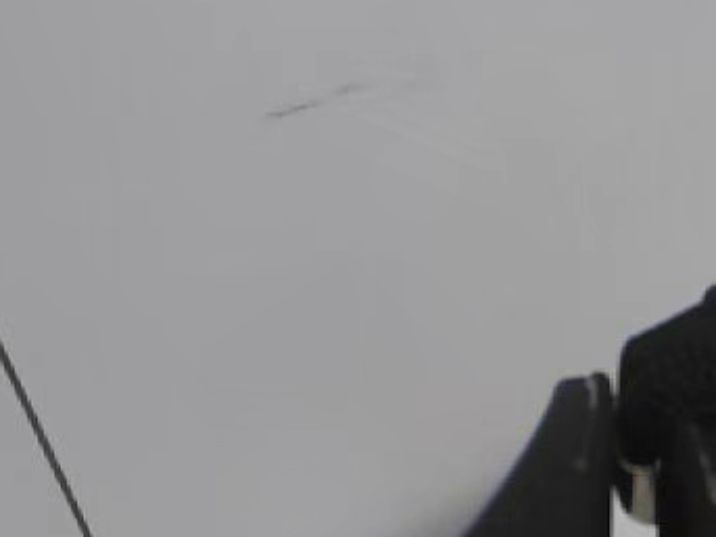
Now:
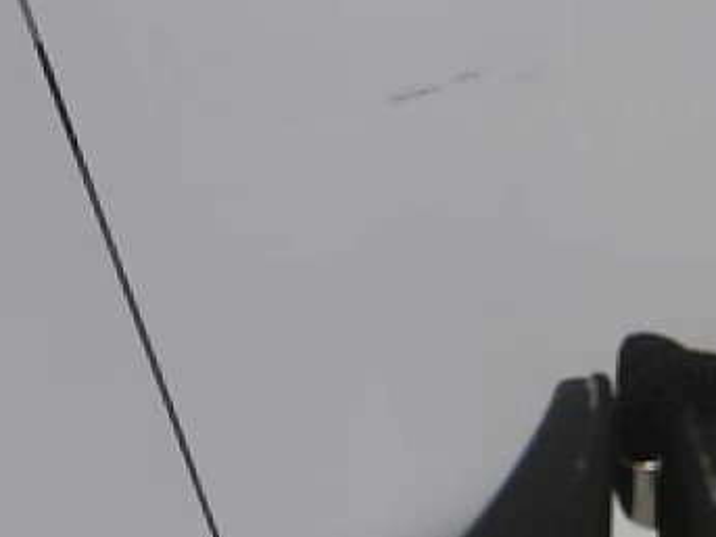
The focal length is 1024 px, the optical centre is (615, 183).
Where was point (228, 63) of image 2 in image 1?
[83, 88]
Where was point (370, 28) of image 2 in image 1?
[237, 42]
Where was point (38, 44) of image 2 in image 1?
out of view
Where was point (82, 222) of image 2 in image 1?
out of view
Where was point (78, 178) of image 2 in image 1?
out of view
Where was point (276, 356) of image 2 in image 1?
[161, 392]
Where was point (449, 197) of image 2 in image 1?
[338, 213]
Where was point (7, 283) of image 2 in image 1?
out of view
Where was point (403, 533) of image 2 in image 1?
out of view
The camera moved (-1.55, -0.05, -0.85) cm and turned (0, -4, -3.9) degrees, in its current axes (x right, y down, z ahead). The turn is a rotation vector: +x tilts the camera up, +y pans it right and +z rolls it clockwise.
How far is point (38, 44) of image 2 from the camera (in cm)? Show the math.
In image 1: out of view, so can't triangulate
Estimated depth: about 36.9 cm
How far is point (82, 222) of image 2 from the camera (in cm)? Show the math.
In image 1: out of view, so can't triangulate
Estimated depth: about 39.3 cm
